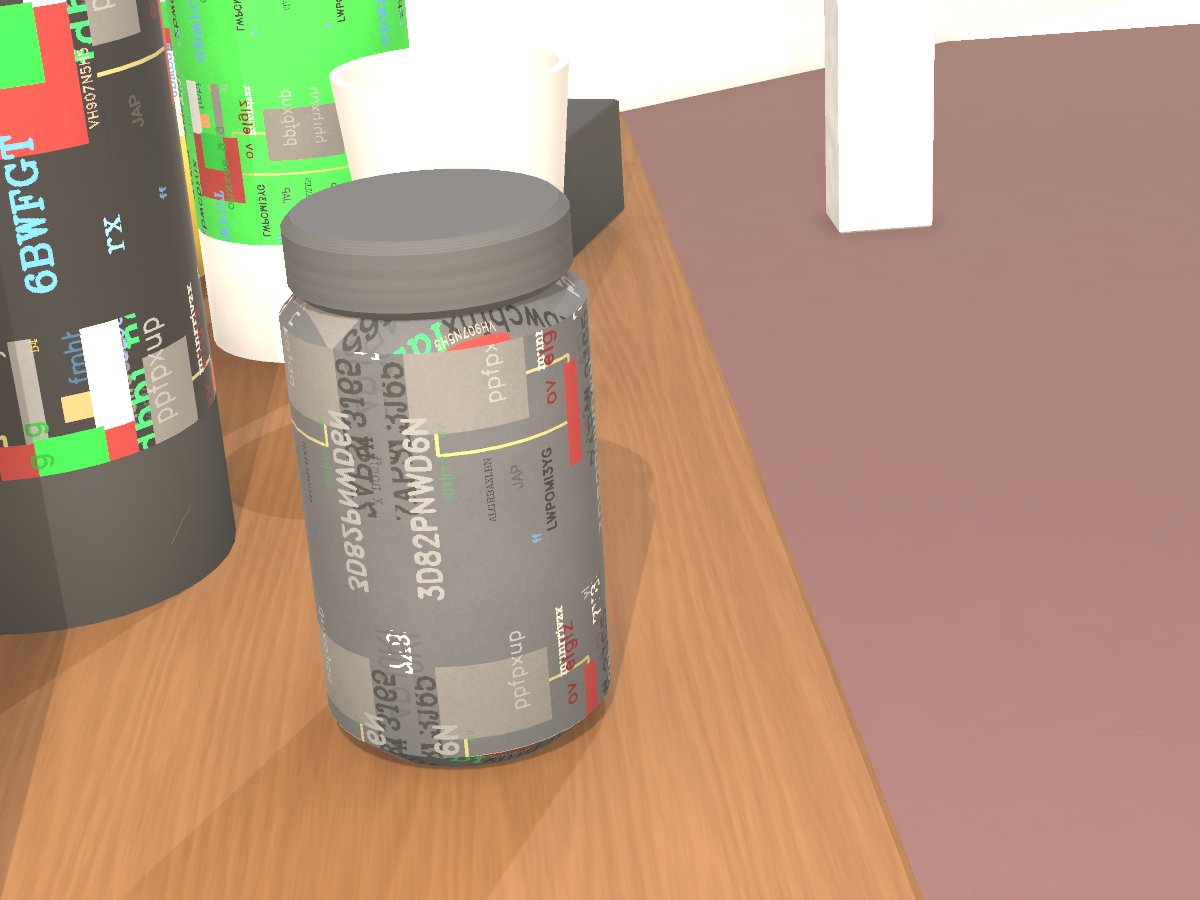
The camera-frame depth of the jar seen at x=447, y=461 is thirty-six centimetres.
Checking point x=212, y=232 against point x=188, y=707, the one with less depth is point x=188, y=707.
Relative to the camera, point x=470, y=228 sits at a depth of thirty-five centimetres.
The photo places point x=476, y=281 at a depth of thirty-five centimetres.
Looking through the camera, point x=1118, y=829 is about one hundred seventy-four centimetres away.
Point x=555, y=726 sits thirty-nine centimetres from the camera.
